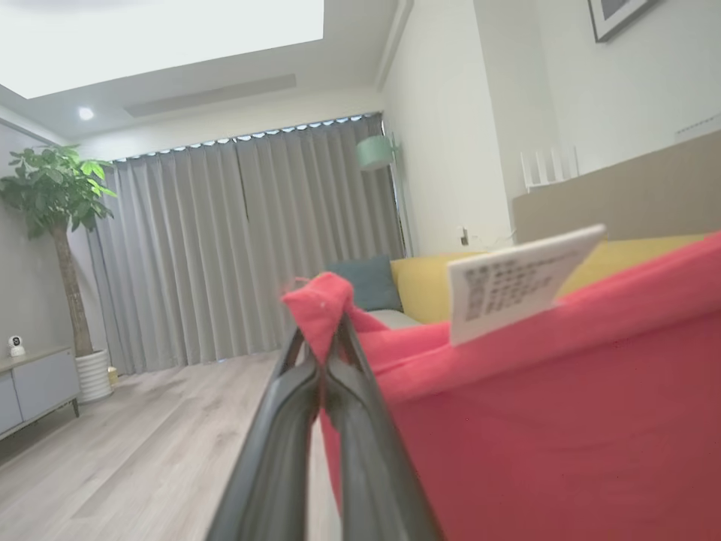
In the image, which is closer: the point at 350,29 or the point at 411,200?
the point at 350,29

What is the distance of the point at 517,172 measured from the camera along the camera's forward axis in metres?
1.700

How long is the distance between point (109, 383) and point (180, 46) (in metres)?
2.605

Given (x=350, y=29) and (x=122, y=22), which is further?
(x=350, y=29)

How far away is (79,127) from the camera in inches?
121.57

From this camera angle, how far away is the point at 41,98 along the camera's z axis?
2555 mm

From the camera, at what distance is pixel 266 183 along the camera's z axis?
345.9cm

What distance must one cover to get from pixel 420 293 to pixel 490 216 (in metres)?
0.555

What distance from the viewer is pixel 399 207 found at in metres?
3.575

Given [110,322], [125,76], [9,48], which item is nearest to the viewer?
[9,48]

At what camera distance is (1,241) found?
7.261ft

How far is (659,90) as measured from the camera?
4.038 ft

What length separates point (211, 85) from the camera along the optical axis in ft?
9.853

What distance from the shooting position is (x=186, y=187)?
3356mm

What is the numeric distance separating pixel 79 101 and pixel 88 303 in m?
1.696

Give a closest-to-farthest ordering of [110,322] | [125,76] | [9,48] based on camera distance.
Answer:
[9,48], [125,76], [110,322]

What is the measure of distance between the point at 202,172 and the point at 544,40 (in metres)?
2.846

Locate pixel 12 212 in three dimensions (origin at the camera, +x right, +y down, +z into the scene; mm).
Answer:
(-2520, -434, 2362)

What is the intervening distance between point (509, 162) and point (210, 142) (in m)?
2.758

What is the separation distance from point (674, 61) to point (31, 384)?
322.0 centimetres

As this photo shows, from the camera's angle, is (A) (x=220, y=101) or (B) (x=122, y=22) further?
(A) (x=220, y=101)

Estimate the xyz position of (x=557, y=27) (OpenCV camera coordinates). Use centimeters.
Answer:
(81.2, -100.7, 161.7)

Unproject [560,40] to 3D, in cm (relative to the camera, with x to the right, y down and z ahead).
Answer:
(82.0, -94.9, 161.1)
